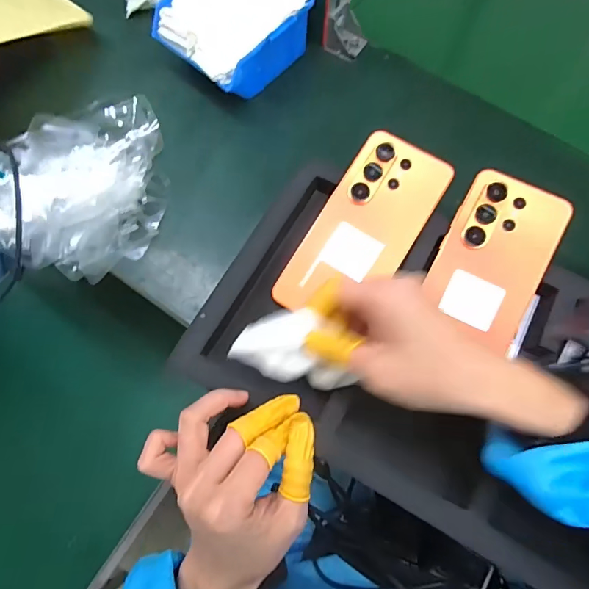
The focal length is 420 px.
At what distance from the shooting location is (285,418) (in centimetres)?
28.1

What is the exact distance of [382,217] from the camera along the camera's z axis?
350mm

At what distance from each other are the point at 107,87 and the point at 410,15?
1118mm

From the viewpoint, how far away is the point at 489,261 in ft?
1.11

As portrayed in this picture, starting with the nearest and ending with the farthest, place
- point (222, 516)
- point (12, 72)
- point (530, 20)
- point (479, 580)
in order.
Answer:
point (222, 516)
point (479, 580)
point (12, 72)
point (530, 20)

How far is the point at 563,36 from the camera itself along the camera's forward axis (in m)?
1.11

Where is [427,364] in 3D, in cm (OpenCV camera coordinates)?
(7.4, 3.9, 23.7)

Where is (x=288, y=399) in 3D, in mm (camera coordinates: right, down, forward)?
(-4, 72, 290)

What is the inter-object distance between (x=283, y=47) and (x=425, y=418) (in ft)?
1.29

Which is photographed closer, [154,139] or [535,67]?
[154,139]

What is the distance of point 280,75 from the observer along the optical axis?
0.49 metres

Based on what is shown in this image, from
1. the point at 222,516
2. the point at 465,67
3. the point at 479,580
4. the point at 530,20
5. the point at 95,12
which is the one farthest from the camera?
the point at 465,67

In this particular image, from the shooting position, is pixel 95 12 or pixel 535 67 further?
pixel 535 67

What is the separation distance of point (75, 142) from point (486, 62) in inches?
48.75

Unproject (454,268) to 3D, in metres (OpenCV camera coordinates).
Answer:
(0.127, -0.021, 0.339)

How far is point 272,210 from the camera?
1.186 feet

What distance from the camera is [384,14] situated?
1259 millimetres

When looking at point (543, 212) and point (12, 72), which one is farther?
point (12, 72)

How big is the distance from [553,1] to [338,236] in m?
1.18

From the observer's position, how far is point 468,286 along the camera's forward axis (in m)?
0.34

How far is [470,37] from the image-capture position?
1222 millimetres

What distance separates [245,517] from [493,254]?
263 millimetres
